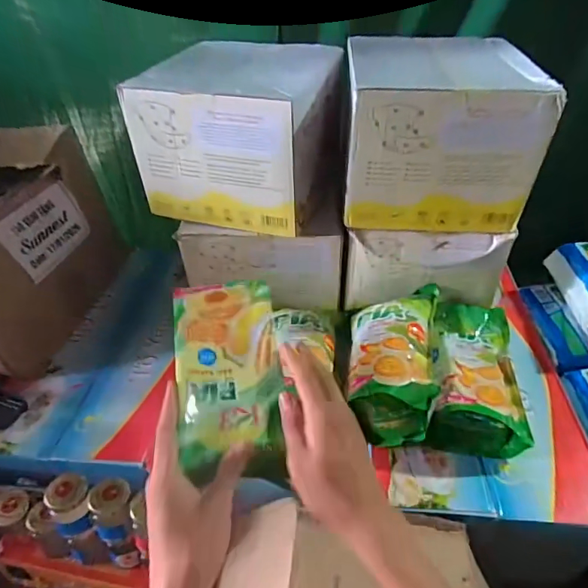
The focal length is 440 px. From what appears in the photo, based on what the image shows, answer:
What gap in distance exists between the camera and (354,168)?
567 mm

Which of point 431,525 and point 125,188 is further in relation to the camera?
point 125,188

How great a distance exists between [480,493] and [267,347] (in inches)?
12.64

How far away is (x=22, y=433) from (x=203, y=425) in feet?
1.214

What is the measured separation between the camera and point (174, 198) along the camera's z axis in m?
0.639

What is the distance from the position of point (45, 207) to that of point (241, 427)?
20.65 inches

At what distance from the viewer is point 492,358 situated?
24.54 inches

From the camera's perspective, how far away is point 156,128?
22.81 inches

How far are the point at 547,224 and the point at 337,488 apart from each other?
3.594 ft

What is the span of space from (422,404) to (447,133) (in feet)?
1.069

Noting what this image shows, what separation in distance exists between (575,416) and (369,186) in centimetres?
42.3

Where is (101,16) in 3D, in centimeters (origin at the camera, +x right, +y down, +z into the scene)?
(-32.3, -46.4, 73.1)

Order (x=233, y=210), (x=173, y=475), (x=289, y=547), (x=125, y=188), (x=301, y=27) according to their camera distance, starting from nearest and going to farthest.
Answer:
1. (x=173, y=475)
2. (x=289, y=547)
3. (x=233, y=210)
4. (x=301, y=27)
5. (x=125, y=188)

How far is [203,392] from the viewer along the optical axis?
42.9 cm

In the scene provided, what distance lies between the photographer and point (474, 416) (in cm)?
54.5

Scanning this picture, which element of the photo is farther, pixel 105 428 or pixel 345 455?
pixel 105 428

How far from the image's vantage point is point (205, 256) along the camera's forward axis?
2.202 ft

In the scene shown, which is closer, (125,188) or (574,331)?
(574,331)

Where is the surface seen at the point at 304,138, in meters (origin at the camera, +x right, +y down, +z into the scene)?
(0.013, -0.200, 0.563)

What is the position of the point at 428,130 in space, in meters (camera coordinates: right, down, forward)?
(0.162, -0.196, 0.523)

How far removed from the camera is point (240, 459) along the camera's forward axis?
0.384m

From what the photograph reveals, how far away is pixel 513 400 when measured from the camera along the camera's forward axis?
57.6 cm

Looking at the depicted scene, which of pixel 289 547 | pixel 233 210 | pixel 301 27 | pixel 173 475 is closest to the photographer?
pixel 173 475
